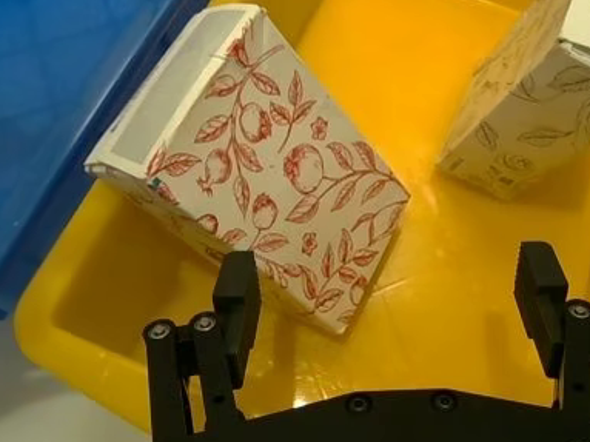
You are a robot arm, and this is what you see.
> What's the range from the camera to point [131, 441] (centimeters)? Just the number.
23.6
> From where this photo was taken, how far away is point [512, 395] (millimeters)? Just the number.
230
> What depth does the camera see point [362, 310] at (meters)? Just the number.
0.245
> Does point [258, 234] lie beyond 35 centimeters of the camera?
No
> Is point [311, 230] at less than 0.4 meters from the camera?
Yes
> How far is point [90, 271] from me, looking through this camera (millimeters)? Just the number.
189
